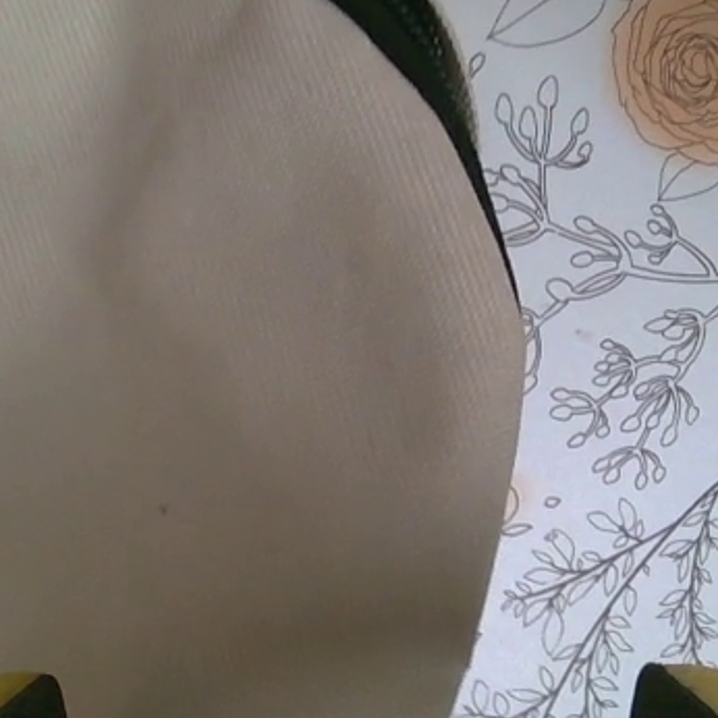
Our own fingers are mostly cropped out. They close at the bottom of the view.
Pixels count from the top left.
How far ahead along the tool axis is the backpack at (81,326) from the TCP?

5.7 centimetres.

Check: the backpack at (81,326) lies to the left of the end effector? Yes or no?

Yes.

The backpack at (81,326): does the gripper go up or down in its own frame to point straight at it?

Up.

